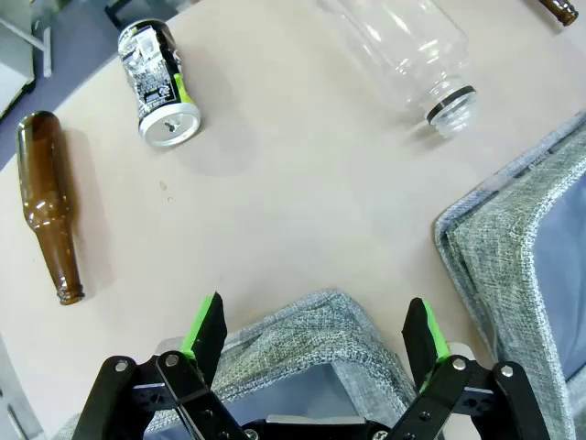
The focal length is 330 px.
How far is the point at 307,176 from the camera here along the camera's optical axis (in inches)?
9.77

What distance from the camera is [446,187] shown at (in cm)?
23.2

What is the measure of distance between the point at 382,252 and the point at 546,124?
0.626 feet

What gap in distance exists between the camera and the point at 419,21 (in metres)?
0.244

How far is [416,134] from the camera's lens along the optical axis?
0.238m

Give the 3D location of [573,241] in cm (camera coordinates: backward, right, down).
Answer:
(-20.6, 23.5, 1.4)

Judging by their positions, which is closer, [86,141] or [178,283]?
[178,283]

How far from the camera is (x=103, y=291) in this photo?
267mm

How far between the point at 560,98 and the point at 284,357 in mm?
318

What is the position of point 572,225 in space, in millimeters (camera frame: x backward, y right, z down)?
(-208, 235, 1)

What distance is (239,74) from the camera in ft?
0.867

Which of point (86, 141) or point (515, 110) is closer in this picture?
point (515, 110)

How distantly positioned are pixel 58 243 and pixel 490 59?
1.369 feet

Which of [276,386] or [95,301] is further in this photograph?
[95,301]

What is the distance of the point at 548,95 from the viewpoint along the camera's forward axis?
22.1 cm

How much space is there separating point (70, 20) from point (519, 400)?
1995mm

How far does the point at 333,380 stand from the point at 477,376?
151mm

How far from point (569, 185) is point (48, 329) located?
442 mm

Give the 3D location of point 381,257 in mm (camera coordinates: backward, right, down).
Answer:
(-236, 64, 23)

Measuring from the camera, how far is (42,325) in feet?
0.910

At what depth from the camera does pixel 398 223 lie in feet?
0.773
